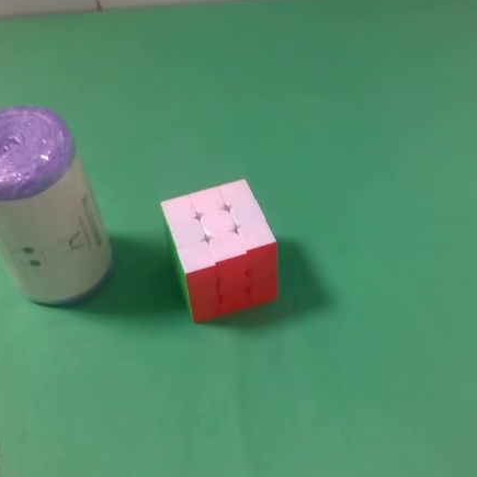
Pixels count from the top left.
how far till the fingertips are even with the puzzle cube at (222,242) 255mm.
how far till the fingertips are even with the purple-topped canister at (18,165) 239mm.
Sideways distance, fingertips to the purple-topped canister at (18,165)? Left by 110mm.
